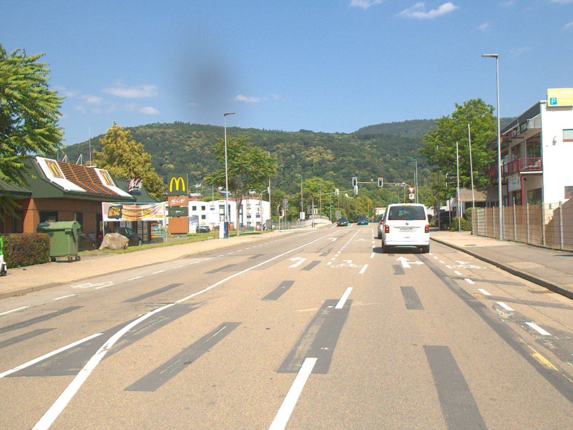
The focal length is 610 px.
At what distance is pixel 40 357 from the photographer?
7.09m

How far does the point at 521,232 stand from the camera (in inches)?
1089

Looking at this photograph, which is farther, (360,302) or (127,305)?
(127,305)

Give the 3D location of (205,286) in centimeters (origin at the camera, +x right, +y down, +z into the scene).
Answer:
(-184, 157, 1398)

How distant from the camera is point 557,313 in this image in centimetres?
936

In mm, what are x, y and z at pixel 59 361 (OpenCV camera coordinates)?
(-2488, 1536, 6787)

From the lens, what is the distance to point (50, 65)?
864 inches

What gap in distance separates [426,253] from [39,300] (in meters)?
14.3

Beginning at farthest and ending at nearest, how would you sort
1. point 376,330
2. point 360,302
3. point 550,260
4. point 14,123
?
point 14,123
point 550,260
point 360,302
point 376,330

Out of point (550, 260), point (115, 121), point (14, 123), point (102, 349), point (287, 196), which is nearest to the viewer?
point (102, 349)

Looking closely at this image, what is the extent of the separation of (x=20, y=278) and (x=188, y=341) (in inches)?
454

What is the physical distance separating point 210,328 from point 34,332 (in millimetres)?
2656

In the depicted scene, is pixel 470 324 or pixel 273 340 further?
pixel 470 324

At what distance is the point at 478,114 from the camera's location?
52.6 m

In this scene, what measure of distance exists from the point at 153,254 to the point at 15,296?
42.7 ft

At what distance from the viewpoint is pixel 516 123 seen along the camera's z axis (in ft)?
160

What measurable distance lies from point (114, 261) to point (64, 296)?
32.4ft

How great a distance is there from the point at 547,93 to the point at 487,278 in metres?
34.1

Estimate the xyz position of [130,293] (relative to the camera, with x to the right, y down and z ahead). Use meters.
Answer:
(-3.31, 1.59, 13.10)

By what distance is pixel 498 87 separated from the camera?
3072 cm

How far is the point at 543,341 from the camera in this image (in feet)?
23.7

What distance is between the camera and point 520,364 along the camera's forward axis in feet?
20.3
